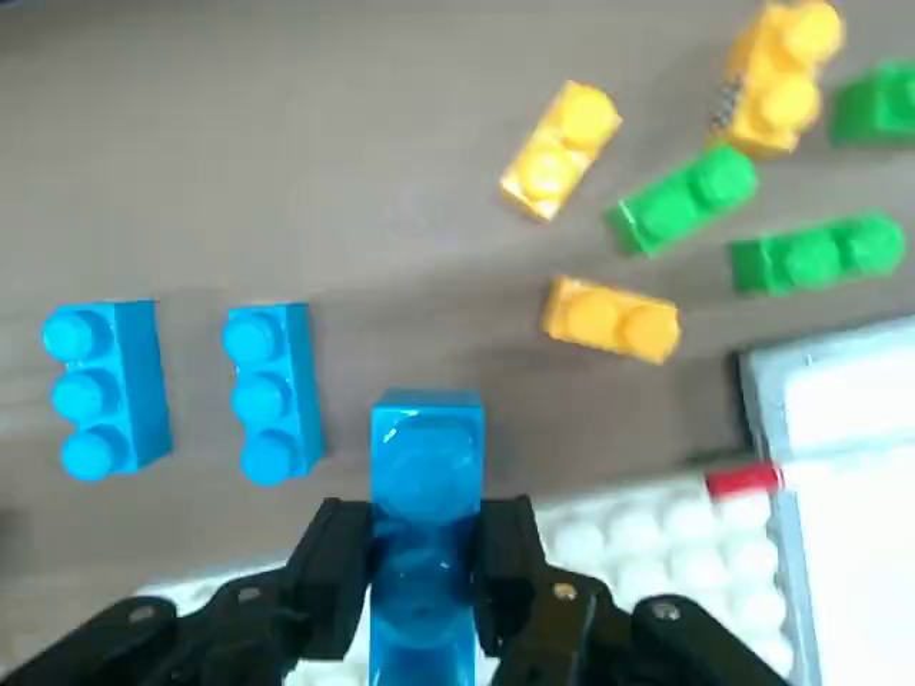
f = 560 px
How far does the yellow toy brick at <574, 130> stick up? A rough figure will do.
approximately 6 cm
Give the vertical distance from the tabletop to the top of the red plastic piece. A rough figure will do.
approximately 5 cm
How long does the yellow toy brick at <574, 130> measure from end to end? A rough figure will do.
approximately 6 cm
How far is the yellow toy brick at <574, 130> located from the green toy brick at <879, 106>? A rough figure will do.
approximately 16 cm
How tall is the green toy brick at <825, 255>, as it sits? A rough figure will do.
approximately 6 cm
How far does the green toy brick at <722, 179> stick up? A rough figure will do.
approximately 5 cm
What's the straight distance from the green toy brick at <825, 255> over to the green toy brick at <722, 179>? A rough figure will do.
approximately 6 cm
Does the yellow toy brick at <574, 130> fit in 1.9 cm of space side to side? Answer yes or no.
no
